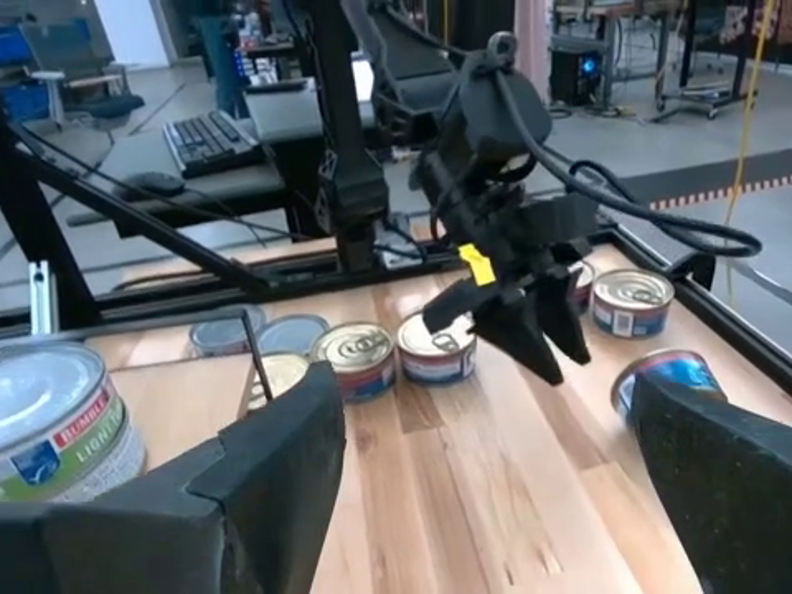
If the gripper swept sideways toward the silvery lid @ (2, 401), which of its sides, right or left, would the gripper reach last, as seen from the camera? left
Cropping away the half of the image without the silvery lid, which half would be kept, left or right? left
